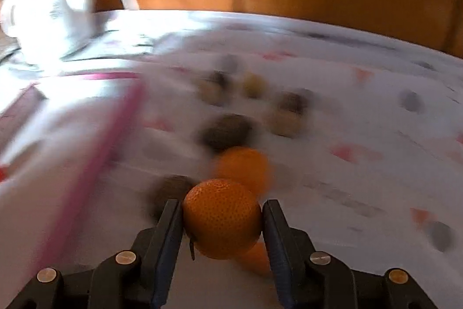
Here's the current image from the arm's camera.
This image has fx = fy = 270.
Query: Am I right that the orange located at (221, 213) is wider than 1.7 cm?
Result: Yes.
